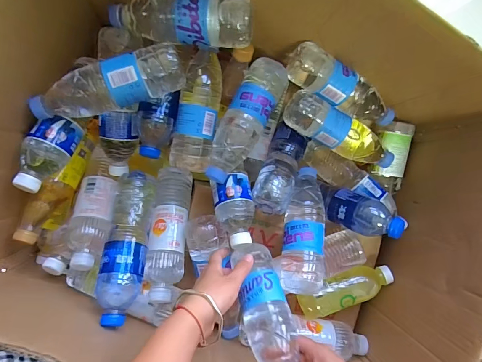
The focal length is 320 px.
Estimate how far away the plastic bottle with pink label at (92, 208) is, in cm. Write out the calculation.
Endpoints: (106, 155), (71, 271)
Physical size ~ 19.8 cm
Apparent size = sqrt((106 - 71)**2 + (271 - 155)**2) = 121 px
Depth = focal length * physical size / apparent size = 320 * 19.8 / 121 = 52.4 cm
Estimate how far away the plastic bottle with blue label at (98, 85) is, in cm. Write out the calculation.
Endpoints: (28, 108), (181, 63)
Physical size ~ 22.3 cm
Apparent size = sqrt((181 - 28)**2 + (108 - 63)**2) = 159 px
Depth = focal length * physical size / apparent size = 320 * 22.3 / 159 = 44.9 cm
